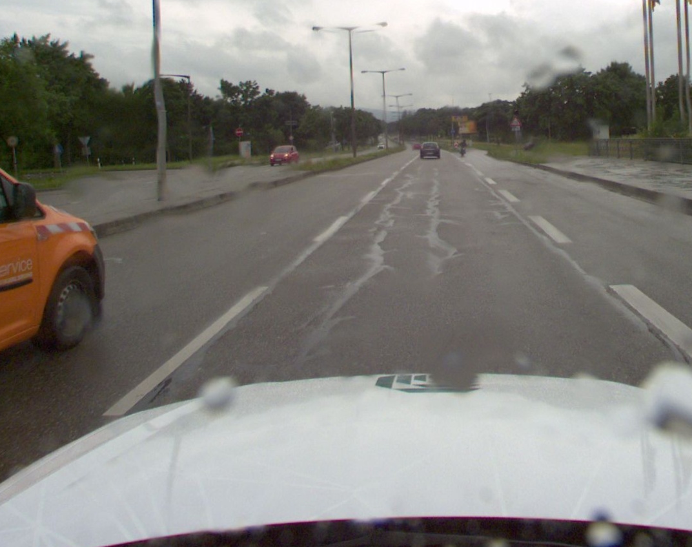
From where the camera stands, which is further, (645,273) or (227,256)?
(227,256)

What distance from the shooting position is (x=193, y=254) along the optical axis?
8828 millimetres

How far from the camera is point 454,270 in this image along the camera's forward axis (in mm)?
7267

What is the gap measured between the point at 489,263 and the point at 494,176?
1707 centimetres

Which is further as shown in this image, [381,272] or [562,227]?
[562,227]

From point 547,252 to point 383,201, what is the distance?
7432 millimetres

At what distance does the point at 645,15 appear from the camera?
45.5 meters

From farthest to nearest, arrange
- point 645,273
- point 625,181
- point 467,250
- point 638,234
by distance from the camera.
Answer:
point 625,181
point 638,234
point 467,250
point 645,273

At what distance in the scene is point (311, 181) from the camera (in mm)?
23235

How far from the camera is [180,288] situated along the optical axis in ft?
22.8

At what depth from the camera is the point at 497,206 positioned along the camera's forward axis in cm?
1347

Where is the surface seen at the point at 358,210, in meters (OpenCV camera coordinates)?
(0.34, -1.33, 13.41)

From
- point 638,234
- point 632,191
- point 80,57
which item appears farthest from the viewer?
point 80,57

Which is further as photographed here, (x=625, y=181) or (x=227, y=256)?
(x=625, y=181)

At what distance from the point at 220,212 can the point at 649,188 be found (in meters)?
10.1

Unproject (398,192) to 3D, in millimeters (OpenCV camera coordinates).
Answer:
(1567, -2261, 17644)

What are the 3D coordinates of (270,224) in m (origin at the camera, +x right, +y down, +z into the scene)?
(-1.29, -0.92, 11.64)

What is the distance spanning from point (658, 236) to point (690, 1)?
170 feet

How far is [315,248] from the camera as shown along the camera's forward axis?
29.5 ft

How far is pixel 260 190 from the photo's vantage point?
19377 mm

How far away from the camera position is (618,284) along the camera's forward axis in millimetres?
6273

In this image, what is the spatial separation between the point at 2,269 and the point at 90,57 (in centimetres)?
7446

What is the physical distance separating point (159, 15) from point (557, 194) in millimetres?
10702
